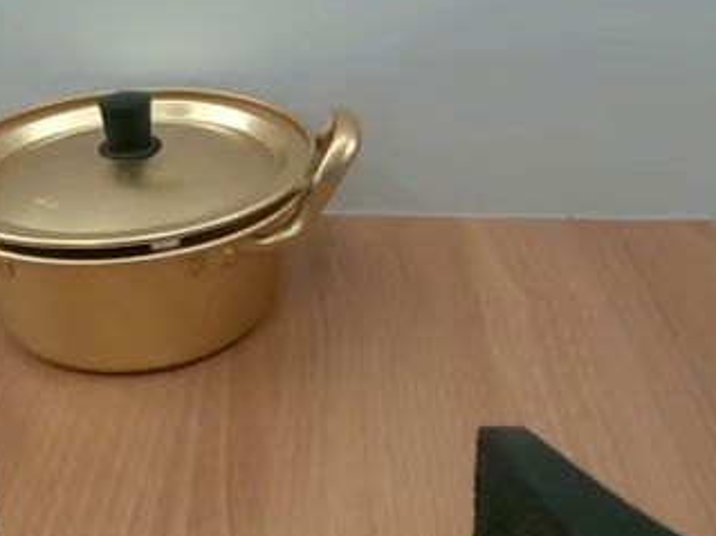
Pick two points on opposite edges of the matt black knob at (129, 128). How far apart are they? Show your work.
True size ≈ 3.0 cm
Opposite edges: (129, 93), (129, 162)
Size in the image = 162 − 93 = 69 px
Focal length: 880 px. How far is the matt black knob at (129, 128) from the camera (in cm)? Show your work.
Depth = focal length × true size ÷ size in the image = 880 × 3.0 ÷ 69 = 38.3 cm
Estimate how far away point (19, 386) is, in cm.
36.7
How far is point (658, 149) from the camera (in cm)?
47.9
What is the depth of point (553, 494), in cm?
9.1
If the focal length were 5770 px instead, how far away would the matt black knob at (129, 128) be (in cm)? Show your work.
Depth = focal length × true size ÷ size in the image = 5770 × 3.0 ÷ 69 = 250.9 cm
